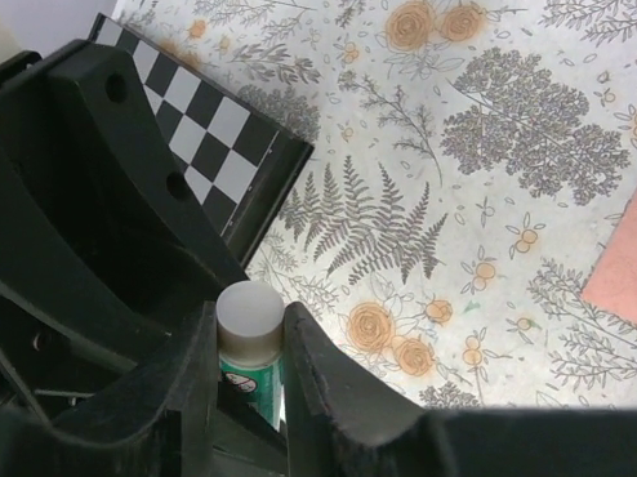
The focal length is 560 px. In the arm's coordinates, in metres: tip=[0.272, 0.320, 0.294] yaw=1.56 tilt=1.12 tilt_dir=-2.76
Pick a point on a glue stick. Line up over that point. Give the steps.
Glue stick: pixel (250, 302)
Where the gripper would land: (518, 305)
Offset right in the image ≈ 0.006 m, ignoring height (the point only appears left of the landing spot because of the viewpoint)
Offset up in the image ≈ 0.002 m
Image right, in the arm's axes = (cos(yaw), sin(yaw)) = (cos(1.56), sin(1.56)) = (0.011, 1.000)
Image up, in the arm's axes = (-sin(yaw), cos(yaw)) = (-1.000, 0.011)
Move = offset right × image right + offset up × image up = 0.006 × (0.011, 1.000) + 0.002 × (-1.000, 0.011) = (-0.002, 0.006) m
Target = tip + move = (0.272, 0.320) + (-0.002, 0.006) = (0.270, 0.326) m
Distance to move = √((-0.002)² + 0.006²) = 0.006 m
Lined up already (within 0.02 m)? 0.006 < 0.02, so yes
